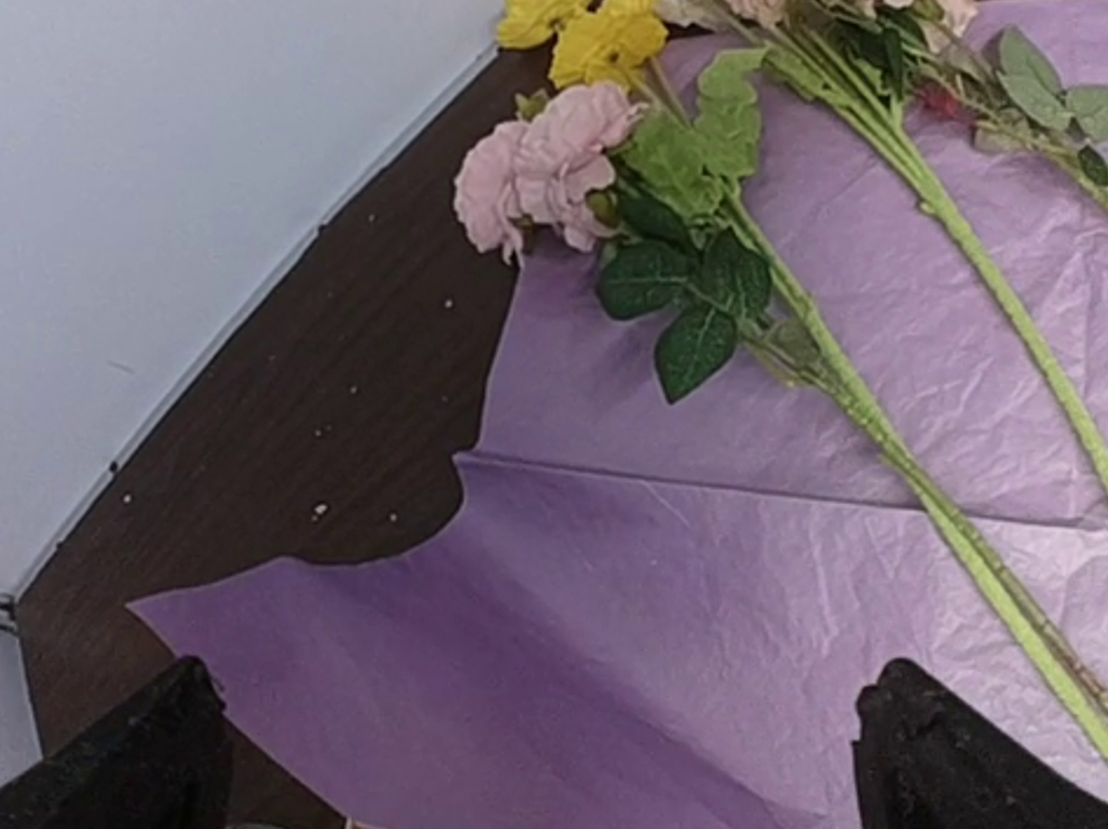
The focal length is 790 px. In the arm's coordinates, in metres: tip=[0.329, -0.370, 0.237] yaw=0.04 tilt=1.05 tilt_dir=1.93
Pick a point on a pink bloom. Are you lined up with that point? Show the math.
Pink bloom: pixel (490, 211)
Going straight down, the gripper lands at: (823, 710)
Gap right in the picture ~ -0.121 m
Gap up in the picture ~ 0.238 m
Picture right, in the arm's axes = (cos(yaw), sin(yaw)) = (cos(0.04), sin(0.04)) = (0.999, 0.040)
Picture up, in the arm's axes = (-sin(yaw), cos(yaw)) = (-0.040, 0.999)
Move = gap right * picture right + gap up * picture up = -0.121 * (0.999, 0.040) + 0.238 * (-0.040, 0.999) = (-0.130, 0.233) m
Target = tip + move = (0.329, -0.370) + (-0.130, 0.233) = (0.199, -0.137) m
Distance to move = sqrt((-0.130)**2 + 0.233**2) = 0.267 m
Lined up (within 0.02 m)? 0.267 >= 0.02, so no
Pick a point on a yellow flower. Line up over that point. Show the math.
Yellow flower: pixel (546, 1)
Going straight down, the gripper lands at: (823, 710)
Gap right in the picture ~ -0.093 m
Gap up in the picture ~ 0.401 m
Picture right, in the arm's axes = (cos(yaw), sin(yaw)) = (cos(0.04), sin(0.04)) = (0.999, 0.040)
Picture up, in the arm's axes = (-sin(yaw), cos(yaw)) = (-0.040, 0.999)
Move = gap right * picture right + gap up * picture up = -0.093 * (0.999, 0.040) + 0.401 * (-0.040, 0.999) = (-0.109, 0.397) m
Target = tip + move = (0.329, -0.370) + (-0.109, 0.397) = (0.220, 0.027) m
Distance to move = sqrt((-0.109)**2 + 0.397**2) = 0.412 m
Lined up already (within 0.02 m)? 0.412 >= 0.02, so no
